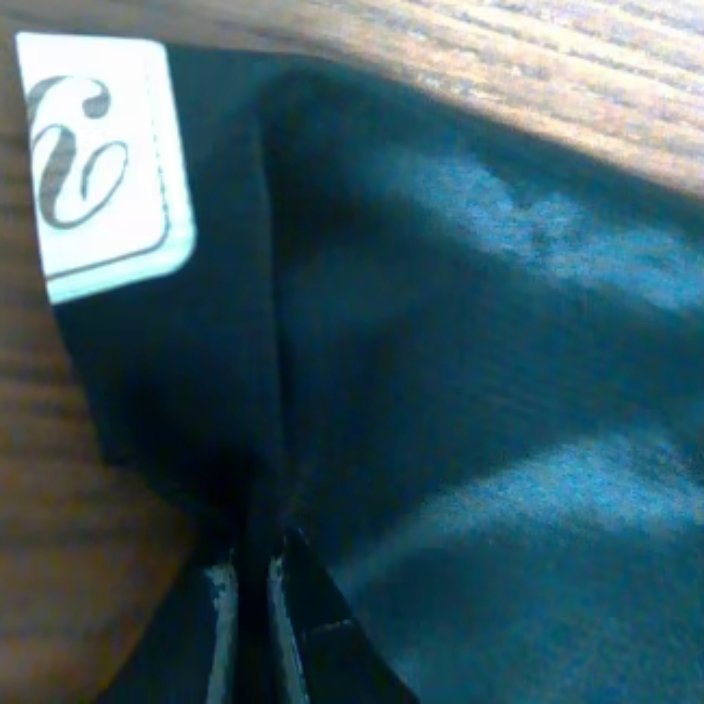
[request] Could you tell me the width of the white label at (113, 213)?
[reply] 2.0cm
